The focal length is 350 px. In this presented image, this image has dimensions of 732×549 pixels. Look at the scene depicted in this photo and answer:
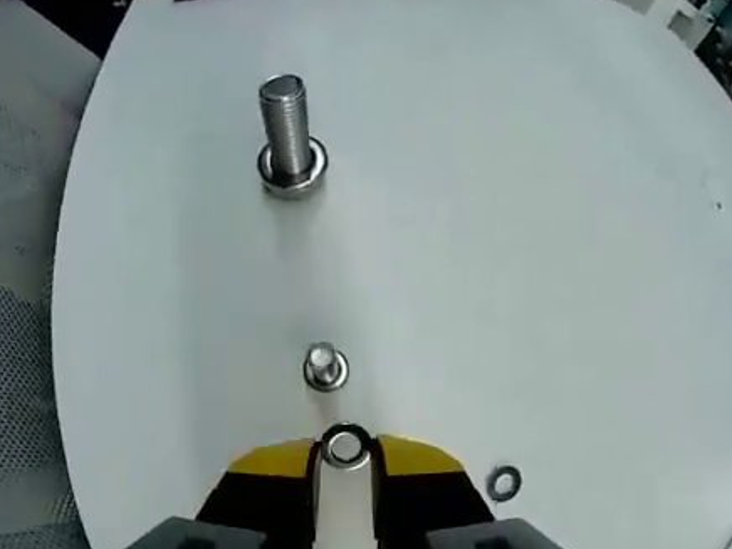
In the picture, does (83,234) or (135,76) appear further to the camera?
(135,76)

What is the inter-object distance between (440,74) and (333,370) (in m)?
0.227

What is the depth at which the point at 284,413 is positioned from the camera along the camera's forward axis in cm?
14.9

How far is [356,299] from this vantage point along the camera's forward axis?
0.560 ft

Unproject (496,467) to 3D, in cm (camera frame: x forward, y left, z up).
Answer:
(14.8, -6.6, -9.4)

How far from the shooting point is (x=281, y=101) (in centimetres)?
12.8

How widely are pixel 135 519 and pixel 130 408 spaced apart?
0.061m

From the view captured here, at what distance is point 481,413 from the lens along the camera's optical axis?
0.515 ft

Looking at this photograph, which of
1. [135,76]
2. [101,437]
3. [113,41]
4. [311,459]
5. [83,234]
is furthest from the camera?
[113,41]

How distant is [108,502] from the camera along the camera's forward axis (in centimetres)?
11.8

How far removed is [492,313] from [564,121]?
0.611ft

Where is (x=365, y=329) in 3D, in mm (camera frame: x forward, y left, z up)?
(166, 0, -26)

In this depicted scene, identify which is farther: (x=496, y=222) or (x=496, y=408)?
(x=496, y=222)

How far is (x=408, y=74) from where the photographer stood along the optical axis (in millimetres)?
235

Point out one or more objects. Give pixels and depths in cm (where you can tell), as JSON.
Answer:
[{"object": "threaded stud", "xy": [289, 135], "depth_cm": 14.6}, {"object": "small steel washer", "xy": [345, 444]}, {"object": "small bolt", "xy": [324, 370], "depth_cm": 14.9}, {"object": "white table", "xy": [526, 185], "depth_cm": 20.7}]

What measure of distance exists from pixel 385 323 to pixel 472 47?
0.260 m

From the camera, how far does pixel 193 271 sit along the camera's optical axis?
16.7 centimetres

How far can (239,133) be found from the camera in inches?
7.91
